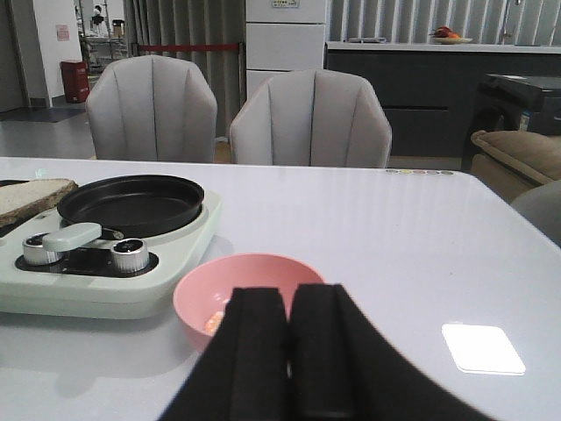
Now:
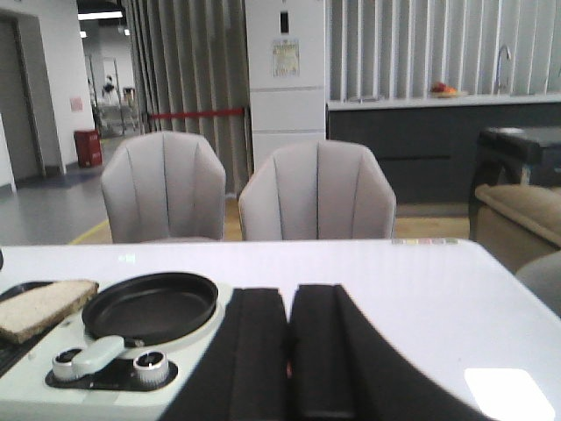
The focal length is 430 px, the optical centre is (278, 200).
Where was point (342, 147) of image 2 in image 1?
[340, 77]
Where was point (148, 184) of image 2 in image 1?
[136, 111]
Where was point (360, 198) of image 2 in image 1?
[355, 132]
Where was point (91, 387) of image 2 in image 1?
[64, 271]
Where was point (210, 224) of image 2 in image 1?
[200, 158]
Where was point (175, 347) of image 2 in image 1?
[157, 241]
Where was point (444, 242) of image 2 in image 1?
[439, 173]
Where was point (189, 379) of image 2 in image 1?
on the gripper
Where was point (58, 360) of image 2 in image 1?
[29, 242]
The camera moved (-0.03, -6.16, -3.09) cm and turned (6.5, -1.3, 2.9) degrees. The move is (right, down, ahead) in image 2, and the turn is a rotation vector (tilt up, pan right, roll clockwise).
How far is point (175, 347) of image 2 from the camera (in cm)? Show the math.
In image 1: (157, 241)
Lens distortion: small
With the camera's turn undone = (157, 241) rotated by (-6.5, 1.3, -2.9) degrees = (169, 297)
Disparity in y = 297 - 347 = -50 px
Pixels from centre = 297 - 200 = 97 px
Depth = (focal length · move down - pixels from centre · move ahead) / disparity = (430 · (-6.16) - 97 · (-3.09)) / (-50) = (-2648.8 - (-299.73)) / (-50) = -2349.07 / (-50) = 47.0 cm
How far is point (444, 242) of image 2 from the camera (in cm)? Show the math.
In image 1: (439, 173)
Lens distortion: small
With the camera's turn undone = (439, 173) rotated by (-6.5, 1.3, -2.9) degrees = (450, 213)
Disparity in y = 213 - 242 = -29 px
Pixels from centre = 213 - 200 = 13 px
Depth = (focal length · move down - pixels from centre · move ahead) / disparity = (430 · (-6.16) - 13 · (-3.09)) / (-29) = (-2648.8 - (-40.17)) / (-29) = -2608.63 / (-29) = 90.0 cm
